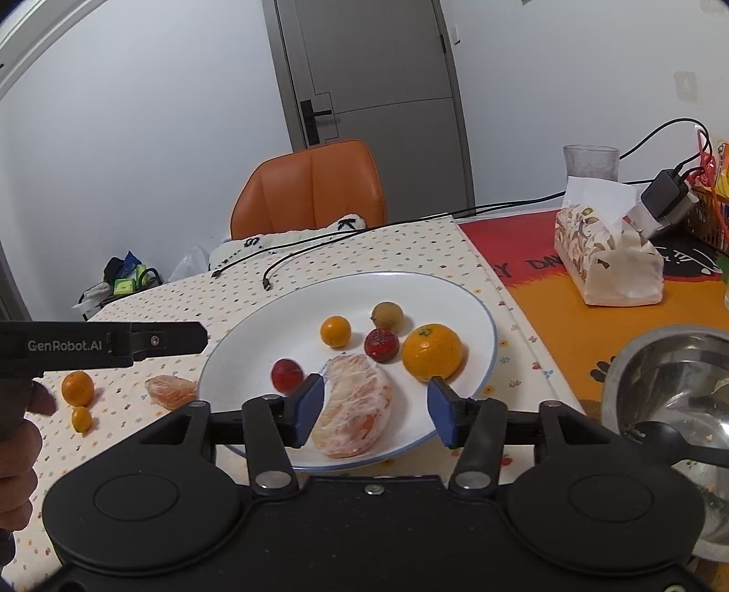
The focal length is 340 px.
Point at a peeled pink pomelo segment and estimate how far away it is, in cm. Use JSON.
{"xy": [353, 420], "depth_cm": 17.8}
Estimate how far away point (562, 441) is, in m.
0.064
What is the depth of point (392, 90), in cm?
146.3
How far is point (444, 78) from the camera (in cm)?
144.2
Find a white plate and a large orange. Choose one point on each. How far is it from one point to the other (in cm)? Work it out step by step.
White plate: pixel (284, 327), depth ≈ 29.1 cm
Large orange: pixel (433, 348), depth ≈ 20.4 cm
Offset across the image ≈ 11.5 cm
Depth offset = 29.1 − 20.4 = 8.7 cm
Distance = √(offset across the image² + depth offset²) = √(11.5² + 8.7²) = 14.4 cm
